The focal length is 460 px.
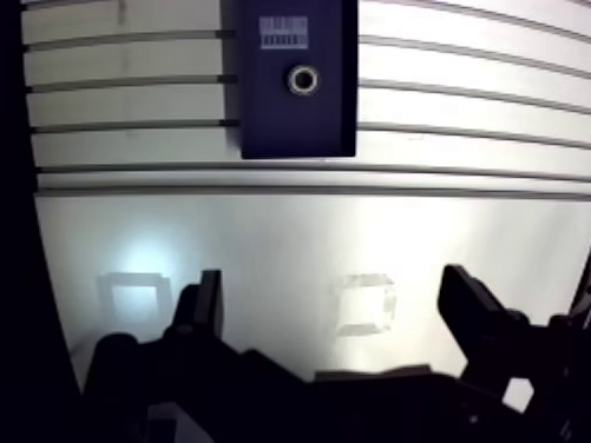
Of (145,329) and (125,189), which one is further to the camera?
(145,329)

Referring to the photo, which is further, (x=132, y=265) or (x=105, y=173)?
(x=132, y=265)

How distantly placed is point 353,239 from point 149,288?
26.3 cm

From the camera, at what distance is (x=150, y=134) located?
0.486 meters

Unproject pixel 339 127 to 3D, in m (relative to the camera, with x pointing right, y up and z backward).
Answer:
(0.050, 0.105, -0.500)

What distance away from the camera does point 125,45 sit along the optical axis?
0.441m

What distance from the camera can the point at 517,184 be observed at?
564 mm

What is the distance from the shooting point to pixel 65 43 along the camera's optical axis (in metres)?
0.434

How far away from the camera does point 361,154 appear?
524 mm

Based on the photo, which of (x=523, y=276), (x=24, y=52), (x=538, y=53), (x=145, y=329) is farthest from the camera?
(x=523, y=276)

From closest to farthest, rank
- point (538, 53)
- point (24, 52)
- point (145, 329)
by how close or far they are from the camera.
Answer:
point (24, 52) → point (538, 53) → point (145, 329)

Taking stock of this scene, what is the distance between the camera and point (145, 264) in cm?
53.6

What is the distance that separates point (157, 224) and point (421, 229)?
326 mm

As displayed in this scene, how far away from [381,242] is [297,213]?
11.4 centimetres

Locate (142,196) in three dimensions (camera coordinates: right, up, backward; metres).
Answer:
(-0.176, 0.030, -0.501)

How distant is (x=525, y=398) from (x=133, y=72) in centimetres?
83.5

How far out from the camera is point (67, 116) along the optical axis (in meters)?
0.462

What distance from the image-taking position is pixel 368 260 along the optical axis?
1.869 feet

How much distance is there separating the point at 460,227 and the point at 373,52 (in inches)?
9.89

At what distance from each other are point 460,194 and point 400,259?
115 mm

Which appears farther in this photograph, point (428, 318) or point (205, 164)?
point (428, 318)

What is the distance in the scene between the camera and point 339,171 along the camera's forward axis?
1.737ft

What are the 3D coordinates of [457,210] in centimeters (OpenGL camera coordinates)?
(20.8, 1.5, -55.7)
